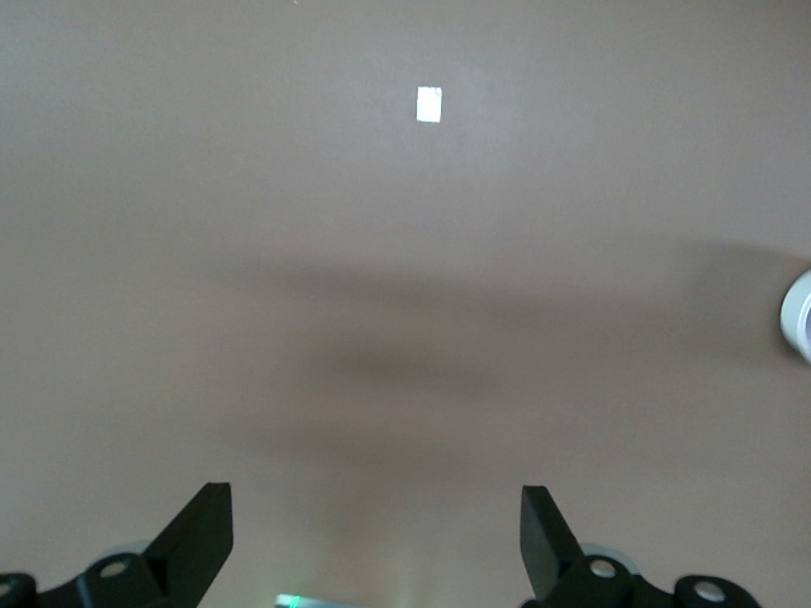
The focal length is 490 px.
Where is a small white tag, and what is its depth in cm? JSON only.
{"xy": [428, 95], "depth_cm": 49.3}
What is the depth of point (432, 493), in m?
0.61
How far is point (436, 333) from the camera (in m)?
0.56
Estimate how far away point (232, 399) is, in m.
0.59
